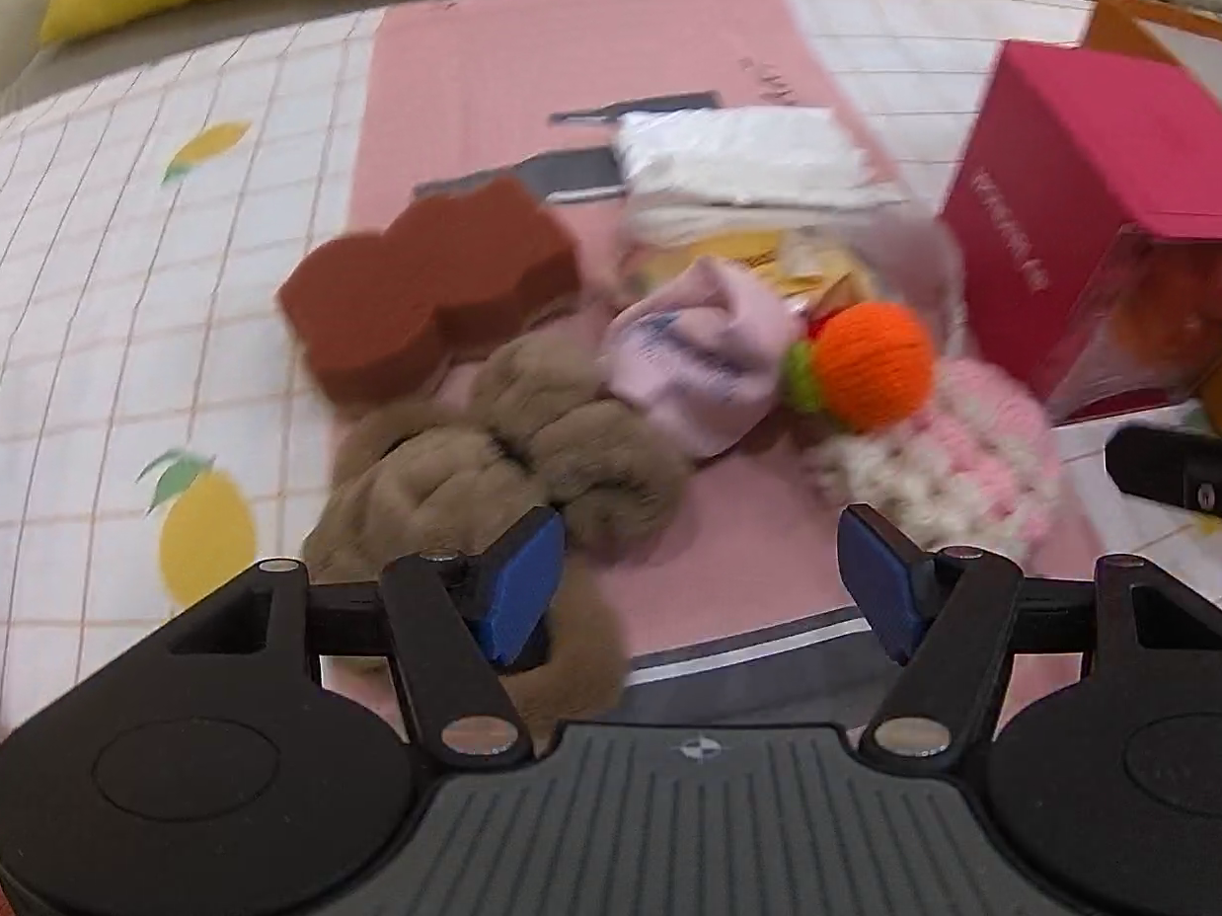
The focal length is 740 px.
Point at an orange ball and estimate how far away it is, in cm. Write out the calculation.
Location: (874, 357)
Edges: (855, 305), (893, 423)
Span in pixels = √((893 - 855)² + (423 - 305)²) = 124 px
Physical span ≈ 4.1 cm
Distance from the camera = focal length · physical span / span in pixels = 740 · 4.1 / 124 = 24.5 cm
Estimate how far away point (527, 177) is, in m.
0.37
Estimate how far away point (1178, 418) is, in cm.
30.5
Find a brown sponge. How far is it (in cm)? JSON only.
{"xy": [462, 272], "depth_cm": 27.9}
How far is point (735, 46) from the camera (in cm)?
46.0
